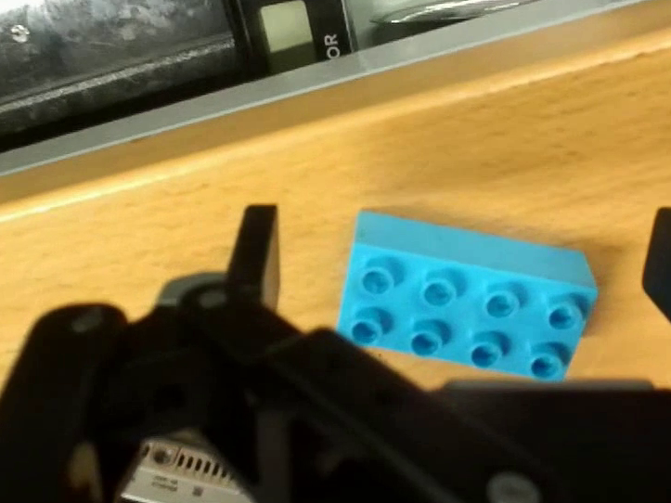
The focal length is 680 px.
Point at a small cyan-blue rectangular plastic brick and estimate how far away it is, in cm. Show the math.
Pixel: (465, 300)
Endpoints: (345, 275), (588, 321)
Size in the image = √((588 - 345)² + (321 - 275)²) = 247 px
Actual size ≈ 6.8 cm
Distance = focal length × actual size / size in the image = 680 × 6.8 / 247 = 18.7 cm
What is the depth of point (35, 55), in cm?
34.0
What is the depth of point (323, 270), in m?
0.21
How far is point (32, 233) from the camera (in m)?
0.21
